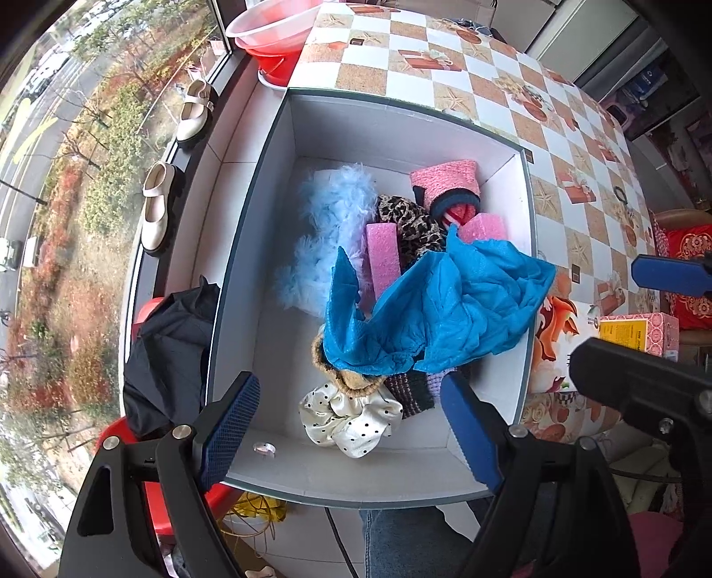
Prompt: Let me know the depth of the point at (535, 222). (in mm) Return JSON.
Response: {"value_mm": 166}

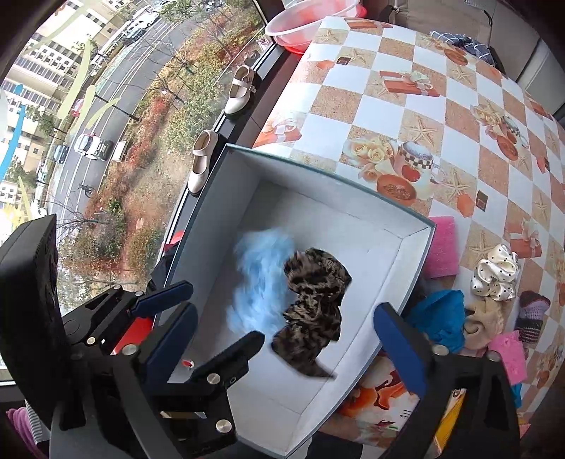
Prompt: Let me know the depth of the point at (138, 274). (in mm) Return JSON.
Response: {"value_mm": 2446}

